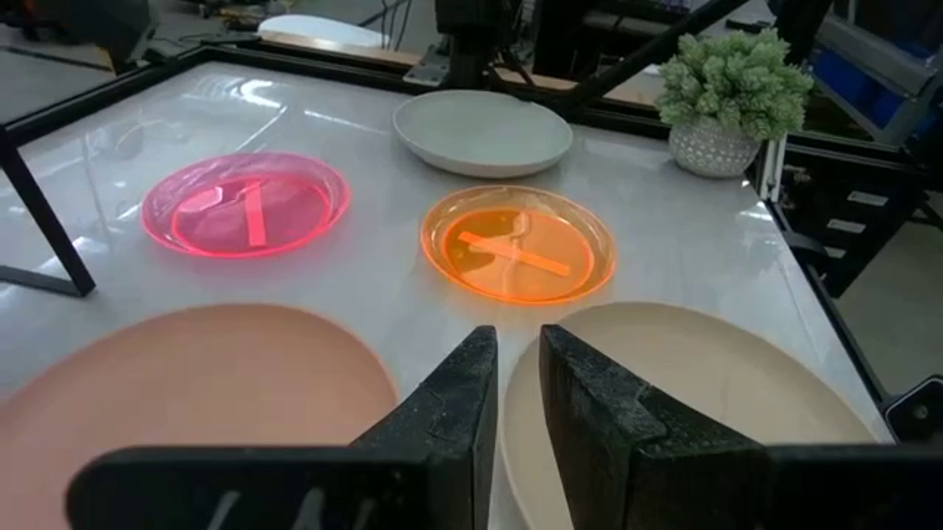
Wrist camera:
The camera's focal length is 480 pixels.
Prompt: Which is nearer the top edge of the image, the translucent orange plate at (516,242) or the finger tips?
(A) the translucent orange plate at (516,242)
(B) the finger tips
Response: A

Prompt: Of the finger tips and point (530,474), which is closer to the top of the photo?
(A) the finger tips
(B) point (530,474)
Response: A

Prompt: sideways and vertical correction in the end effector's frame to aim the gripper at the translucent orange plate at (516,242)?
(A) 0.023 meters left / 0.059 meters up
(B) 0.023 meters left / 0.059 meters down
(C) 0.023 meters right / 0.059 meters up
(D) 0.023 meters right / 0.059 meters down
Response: D

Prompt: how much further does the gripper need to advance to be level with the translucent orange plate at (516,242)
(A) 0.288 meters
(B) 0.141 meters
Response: A

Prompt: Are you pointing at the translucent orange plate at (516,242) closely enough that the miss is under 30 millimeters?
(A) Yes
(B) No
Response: B

